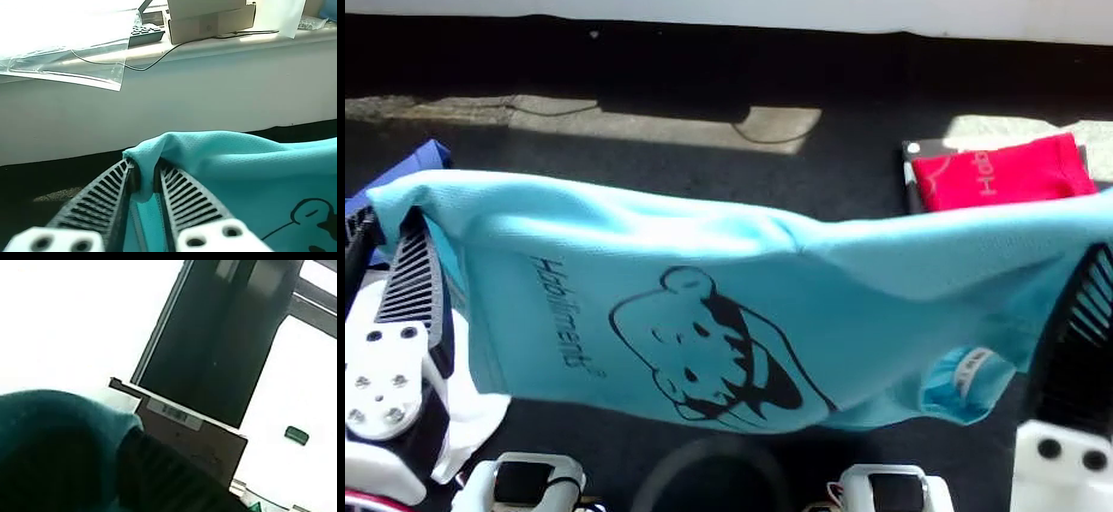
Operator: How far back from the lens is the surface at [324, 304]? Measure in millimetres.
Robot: 1158mm
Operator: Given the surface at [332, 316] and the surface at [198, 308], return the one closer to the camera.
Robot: The surface at [198, 308]
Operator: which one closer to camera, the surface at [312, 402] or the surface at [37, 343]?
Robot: The surface at [37, 343]
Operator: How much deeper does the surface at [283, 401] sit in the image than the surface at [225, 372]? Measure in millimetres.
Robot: 337mm
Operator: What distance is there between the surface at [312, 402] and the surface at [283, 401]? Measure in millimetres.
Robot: 63mm
